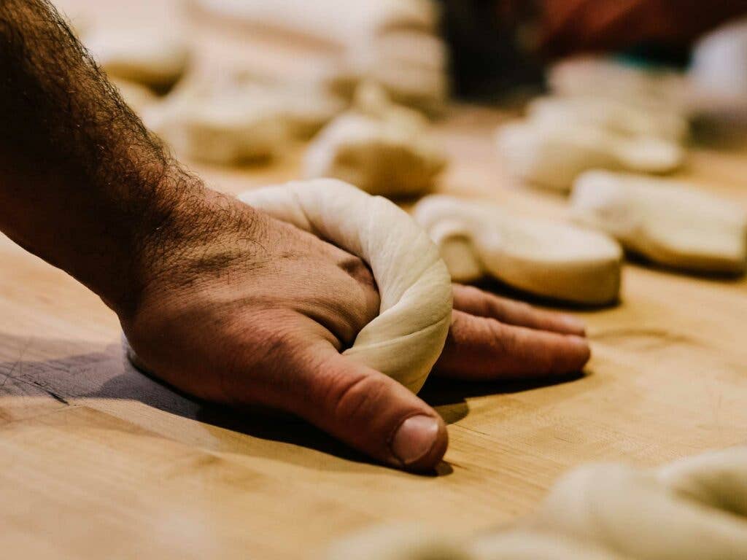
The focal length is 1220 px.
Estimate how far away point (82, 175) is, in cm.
42.3
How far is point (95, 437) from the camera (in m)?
0.406
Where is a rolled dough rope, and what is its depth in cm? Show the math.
Pixel: (388, 265)
Opposite edges: (311, 181), (438, 356)
Span in the image = √((438 - 311)² + (356 - 181)²) = 216 px
Real span ≈ 7.9 cm
Distance from the camera = focal length · real span / span in the image = 1220 · 7.9 / 216 = 44.6 cm
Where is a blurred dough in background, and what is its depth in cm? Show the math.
Pixel: (522, 250)
Opposite edges: (414, 217), (619, 280)
Span in the image = √((619 - 414)² + (280 - 217)²) = 214 px
Real span ≈ 10.6 cm
Distance from the camera = focal length · real span / span in the image = 1220 · 10.6 / 214 = 60.4 cm
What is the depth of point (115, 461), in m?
0.394
